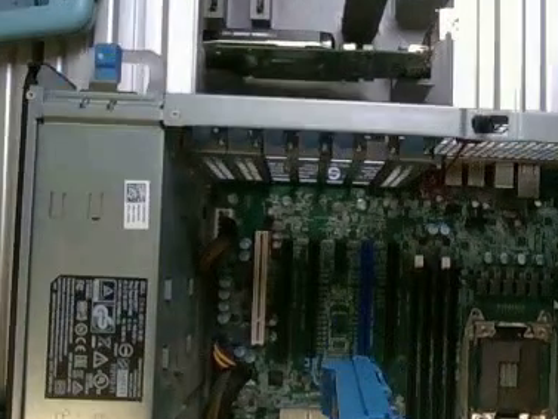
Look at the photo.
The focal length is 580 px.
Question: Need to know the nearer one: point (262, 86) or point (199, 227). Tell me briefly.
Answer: Comparing how far point (262, 86) and point (199, 227) are from the camera, the nearer is point (199, 227).

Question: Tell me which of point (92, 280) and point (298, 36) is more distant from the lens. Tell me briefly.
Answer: When point (92, 280) and point (298, 36) are compared by camera distance, the farther is point (298, 36).

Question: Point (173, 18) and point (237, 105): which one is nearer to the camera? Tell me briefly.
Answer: Checking point (173, 18) against point (237, 105), the one with less depth is point (237, 105).

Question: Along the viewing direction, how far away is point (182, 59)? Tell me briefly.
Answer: Point (182, 59) has a depth from the camera of 49.1 cm.

